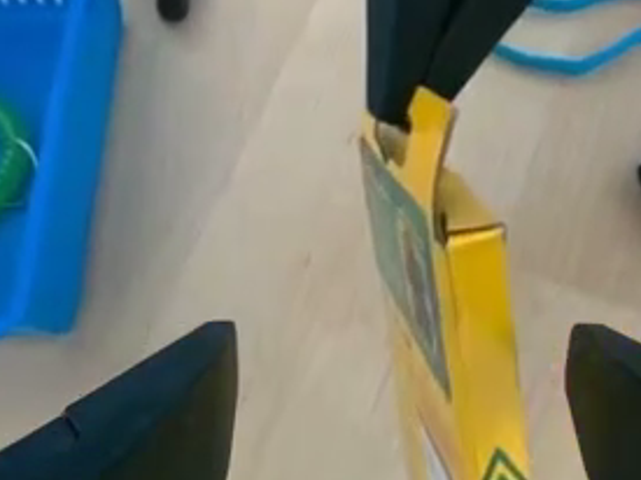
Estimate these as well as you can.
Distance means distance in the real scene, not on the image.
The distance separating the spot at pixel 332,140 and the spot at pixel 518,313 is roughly 8.5 cm.
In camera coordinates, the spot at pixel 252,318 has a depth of 24.0 cm.
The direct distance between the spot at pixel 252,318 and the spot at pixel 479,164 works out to 9.0 cm.
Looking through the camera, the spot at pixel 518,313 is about 23.2 cm away.
